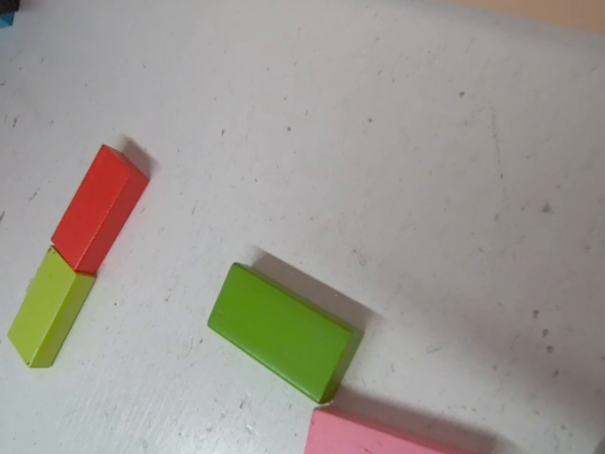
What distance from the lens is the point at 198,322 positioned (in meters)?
0.23

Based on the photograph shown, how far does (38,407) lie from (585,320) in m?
0.27

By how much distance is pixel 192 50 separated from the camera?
26.3 cm

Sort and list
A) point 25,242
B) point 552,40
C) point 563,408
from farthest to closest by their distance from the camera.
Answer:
point 25,242 > point 552,40 > point 563,408

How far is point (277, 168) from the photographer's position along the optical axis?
0.23 metres

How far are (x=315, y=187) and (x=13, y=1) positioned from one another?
269 millimetres

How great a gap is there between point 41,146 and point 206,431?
0.20m

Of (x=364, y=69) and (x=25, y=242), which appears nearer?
(x=364, y=69)

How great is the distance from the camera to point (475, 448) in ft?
0.56

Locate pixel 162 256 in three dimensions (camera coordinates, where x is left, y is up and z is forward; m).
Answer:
(0.073, -0.015, 0.245)

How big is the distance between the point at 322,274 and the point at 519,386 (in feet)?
0.27

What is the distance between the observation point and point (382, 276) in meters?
0.20

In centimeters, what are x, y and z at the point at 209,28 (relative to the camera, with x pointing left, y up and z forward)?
(5.0, 9.3, 26.1)

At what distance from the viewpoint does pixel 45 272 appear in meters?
0.26

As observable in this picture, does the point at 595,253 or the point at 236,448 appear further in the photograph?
the point at 236,448

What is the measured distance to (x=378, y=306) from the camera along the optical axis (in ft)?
0.64

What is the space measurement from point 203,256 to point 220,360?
0.05 meters

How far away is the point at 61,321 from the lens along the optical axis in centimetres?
25.4

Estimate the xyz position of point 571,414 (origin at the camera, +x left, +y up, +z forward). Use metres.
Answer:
(-0.085, -0.057, 0.163)

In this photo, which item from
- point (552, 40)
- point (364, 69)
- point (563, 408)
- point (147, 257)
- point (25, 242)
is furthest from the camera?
point (25, 242)

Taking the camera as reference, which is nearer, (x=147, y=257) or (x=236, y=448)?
(x=236, y=448)

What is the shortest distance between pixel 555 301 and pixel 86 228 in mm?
216

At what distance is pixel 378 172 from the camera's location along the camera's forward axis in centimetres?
20.8
